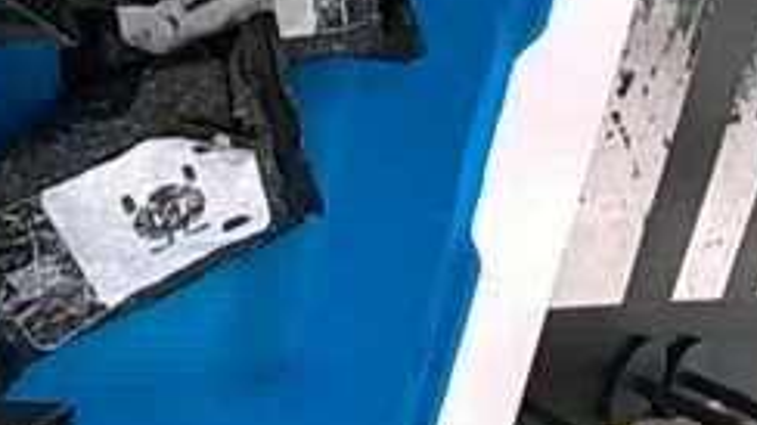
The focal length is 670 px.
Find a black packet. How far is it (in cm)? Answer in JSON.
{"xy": [159, 181], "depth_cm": 20.9}
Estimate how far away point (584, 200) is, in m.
1.810
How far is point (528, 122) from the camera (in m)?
0.376
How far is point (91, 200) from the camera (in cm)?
20.0
